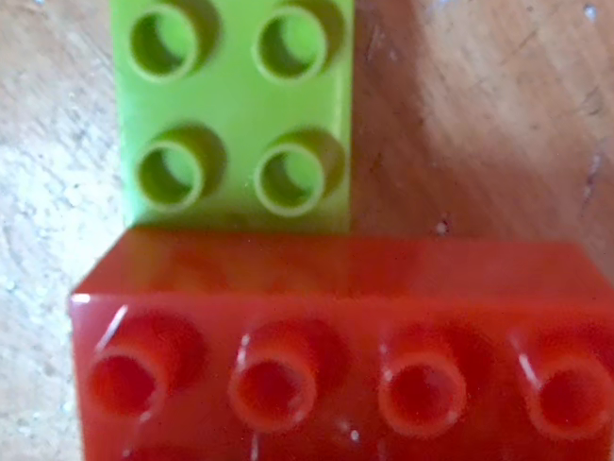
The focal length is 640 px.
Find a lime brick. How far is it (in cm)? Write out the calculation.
Pixel: (233, 46)
Edge pixels: (117, 101), (351, 104)
Size in the image = √((351 − 117)² + (104 − 101)²) = 234 px
Physical size ≈ 3.0 cm
Distance from the camera = focal length × physical size / size in the image = 640 × 3.0 / 234 = 8.2 cm
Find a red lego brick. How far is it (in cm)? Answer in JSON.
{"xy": [321, 436], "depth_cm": 7.3}
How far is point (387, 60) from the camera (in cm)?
10.2
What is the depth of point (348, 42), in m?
0.08
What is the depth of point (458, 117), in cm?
10.4
